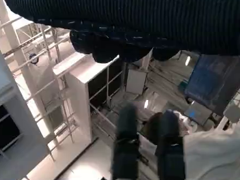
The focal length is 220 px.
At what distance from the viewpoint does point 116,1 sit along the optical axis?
6.7 centimetres

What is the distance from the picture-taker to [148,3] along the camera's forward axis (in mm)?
64

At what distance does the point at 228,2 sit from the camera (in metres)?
0.057

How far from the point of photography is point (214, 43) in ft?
0.207

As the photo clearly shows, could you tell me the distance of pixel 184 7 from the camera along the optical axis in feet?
0.203

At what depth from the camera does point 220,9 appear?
0.058 m

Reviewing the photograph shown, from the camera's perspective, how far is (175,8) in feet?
0.206

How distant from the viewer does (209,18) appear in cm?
6.0

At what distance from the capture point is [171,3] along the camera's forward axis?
6.3 cm
